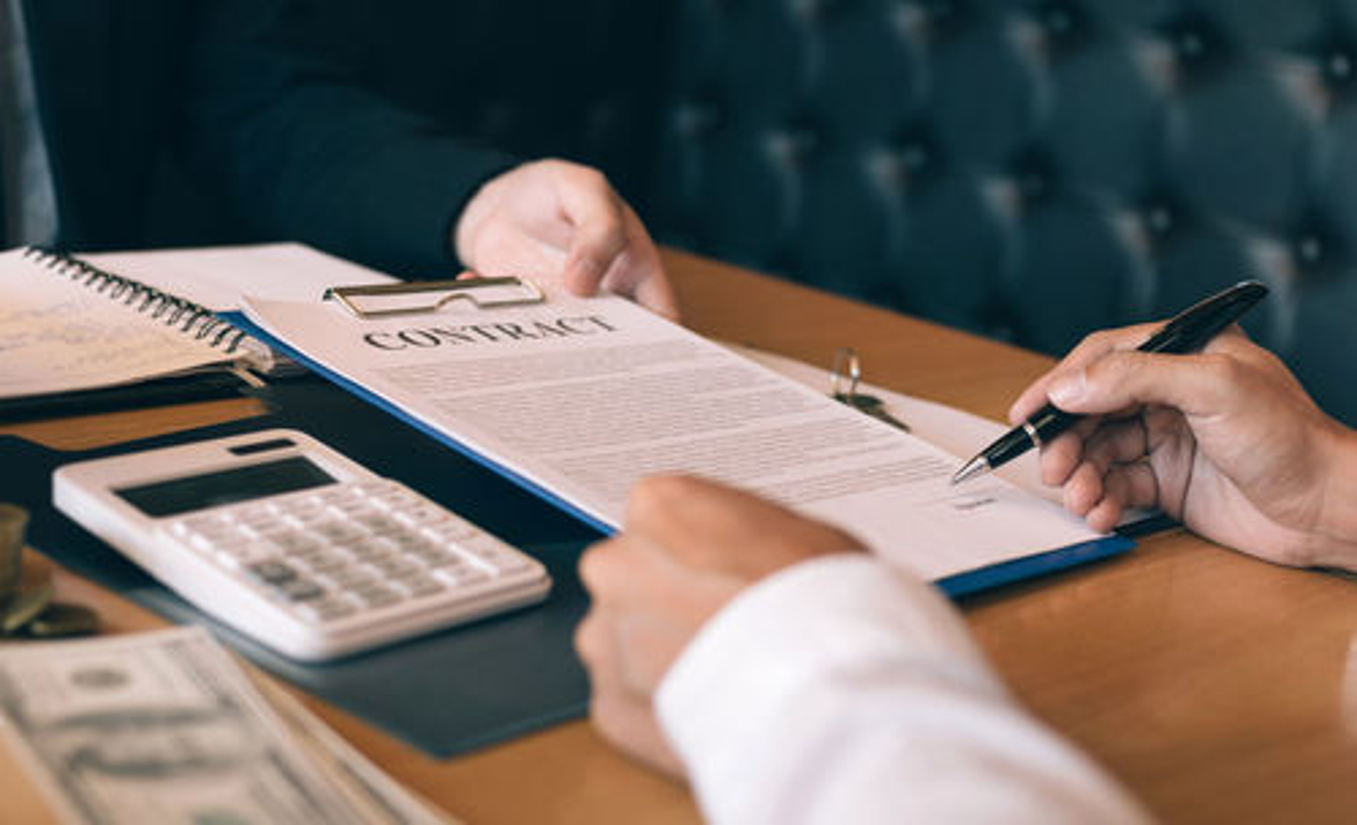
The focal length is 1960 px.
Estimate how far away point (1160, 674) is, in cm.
62.6
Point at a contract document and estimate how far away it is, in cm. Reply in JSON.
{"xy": [669, 421], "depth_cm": 70.9}
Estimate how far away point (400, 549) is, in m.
0.61
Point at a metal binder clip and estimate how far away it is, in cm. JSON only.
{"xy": [441, 297], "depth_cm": 77.6}
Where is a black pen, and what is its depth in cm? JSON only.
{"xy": [1162, 340], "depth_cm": 74.9}
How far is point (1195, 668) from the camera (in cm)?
63.2
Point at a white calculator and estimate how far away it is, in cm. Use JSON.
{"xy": [297, 544], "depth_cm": 60.4}
